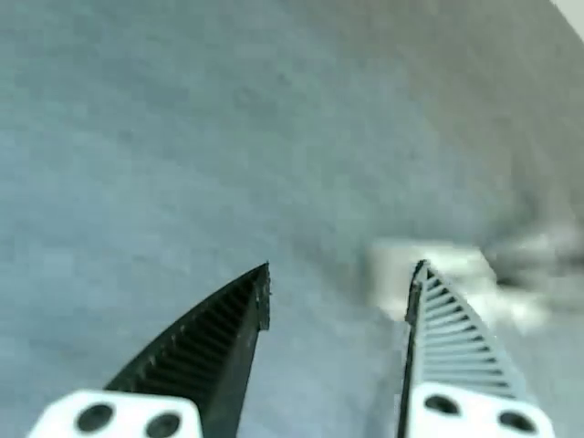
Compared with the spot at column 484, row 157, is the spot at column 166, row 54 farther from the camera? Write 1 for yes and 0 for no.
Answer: 0
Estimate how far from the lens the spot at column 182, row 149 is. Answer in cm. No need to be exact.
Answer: ~17 cm.
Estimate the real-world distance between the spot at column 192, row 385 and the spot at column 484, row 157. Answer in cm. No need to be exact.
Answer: ~19 cm.
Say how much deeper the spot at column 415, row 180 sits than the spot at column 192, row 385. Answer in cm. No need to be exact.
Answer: ~12 cm.
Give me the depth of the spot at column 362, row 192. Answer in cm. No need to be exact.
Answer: ~19 cm.
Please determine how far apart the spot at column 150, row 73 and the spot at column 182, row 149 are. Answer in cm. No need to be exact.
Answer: ~3 cm.
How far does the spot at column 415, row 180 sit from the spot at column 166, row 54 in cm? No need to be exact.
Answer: ~13 cm.
